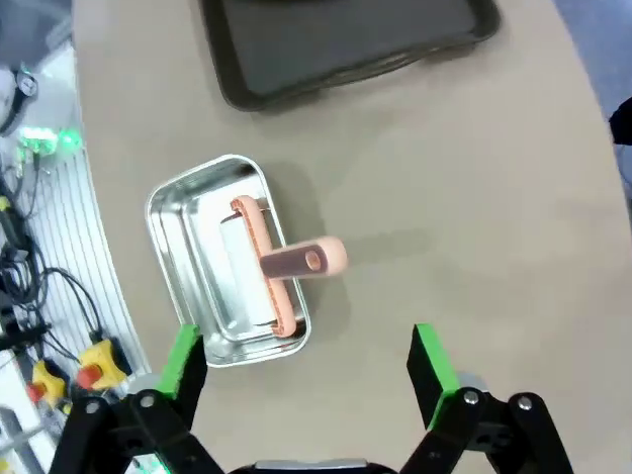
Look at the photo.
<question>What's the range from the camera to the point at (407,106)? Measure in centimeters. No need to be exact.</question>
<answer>33</answer>
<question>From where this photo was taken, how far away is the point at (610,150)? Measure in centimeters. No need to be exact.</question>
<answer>29</answer>
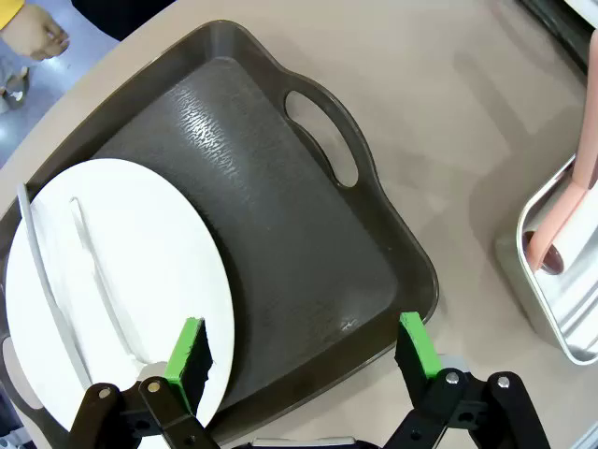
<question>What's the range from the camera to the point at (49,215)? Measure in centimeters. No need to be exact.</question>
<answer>26</answer>
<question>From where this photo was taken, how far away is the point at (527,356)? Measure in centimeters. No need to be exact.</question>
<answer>21</answer>
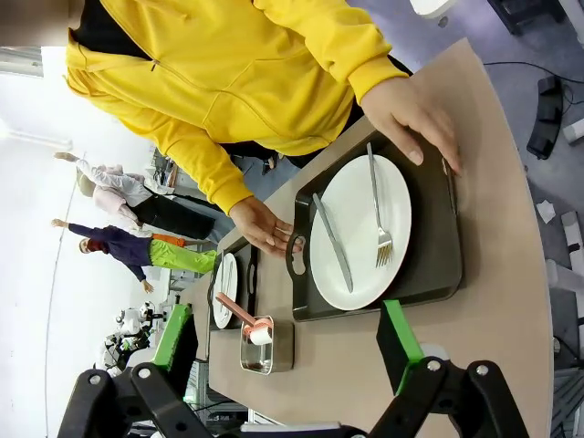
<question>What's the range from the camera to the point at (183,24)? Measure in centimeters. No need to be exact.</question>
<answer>47</answer>
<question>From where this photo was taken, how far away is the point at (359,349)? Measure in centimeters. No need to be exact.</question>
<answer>49</answer>
